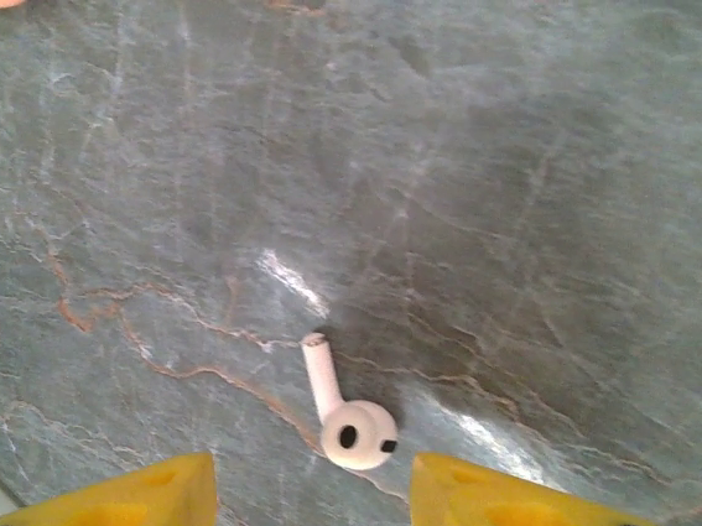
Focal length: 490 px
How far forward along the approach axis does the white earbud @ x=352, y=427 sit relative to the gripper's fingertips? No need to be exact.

0.02 meters

